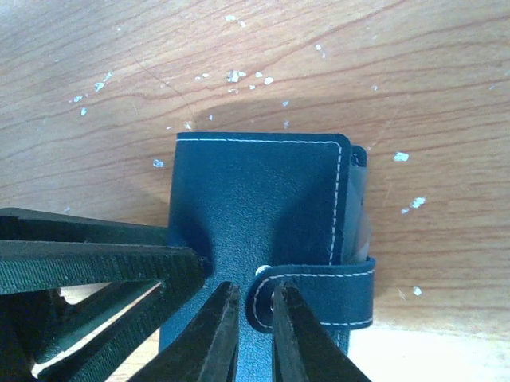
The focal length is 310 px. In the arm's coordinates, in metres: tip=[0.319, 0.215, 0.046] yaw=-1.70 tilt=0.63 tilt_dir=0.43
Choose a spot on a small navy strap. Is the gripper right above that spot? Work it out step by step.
Small navy strap: at (337, 292)
Where the gripper would land: (268, 288)
Error right in the picture ≈ 0.021 m
Error up in the picture ≈ -0.001 m
Picture right, in the arm's axes = (cos(yaw), sin(yaw)) = (cos(-1.70), sin(-1.70)) = (-0.129, -0.992)
Picture up, in the arm's axes = (-sin(yaw), cos(yaw)) = (0.992, -0.129)
Move = error right · picture right + error up · picture up = 0.021 · (-0.129, -0.992) + (-0.001) · (0.992, -0.129) = (-0.004, -0.021) m
New position = tip + move = (0.319, 0.215) + (-0.004, -0.021) = (0.315, 0.194) m
Length of the move = √((-0.004)² + (-0.021)²) = 0.021 m
Lined up (within 0.02 m)? 0.021 ≥ 0.02, so no
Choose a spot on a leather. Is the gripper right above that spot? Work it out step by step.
Leather: at (260, 199)
Where the gripper would land: (268, 288)
Error right in the picture ≈ -0.006 m
Error up in the picture ≈ 0.029 m
Picture right, in the arm's axes = (cos(yaw), sin(yaw)) = (cos(-1.70), sin(-1.70)) = (-0.129, -0.992)
Picture up, in the arm's axes = (-sin(yaw), cos(yaw)) = (0.992, -0.129)
Move = error right · picture right + error up · picture up = -0.006 · (-0.129, -0.992) + 0.029 · (0.992, -0.129) = (0.030, 0.002) m
New position = tip + move = (0.319, 0.215) + (0.030, 0.002) = (0.349, 0.217) m
Length of the move = √(0.030² + 0.002²) = 0.030 m
Lined up (within 0.02 m)? 0.030 ≥ 0.02, so no
